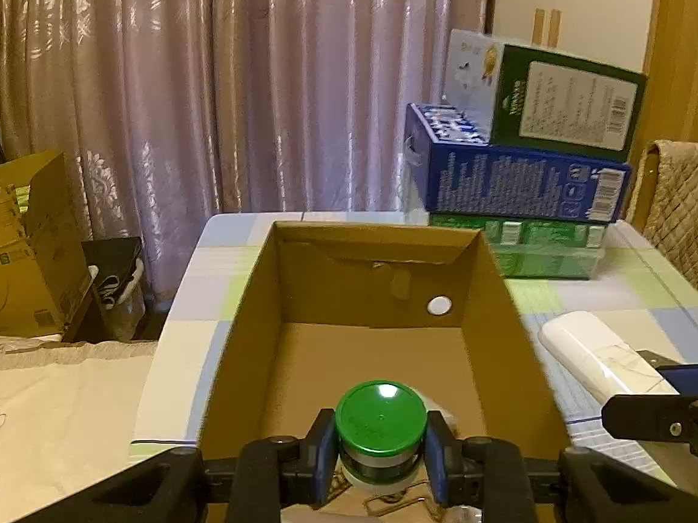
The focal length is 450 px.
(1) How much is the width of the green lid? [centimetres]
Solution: 2.8
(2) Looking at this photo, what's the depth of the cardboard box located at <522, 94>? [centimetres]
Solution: 45.4
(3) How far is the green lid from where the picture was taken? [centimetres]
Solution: 13.9
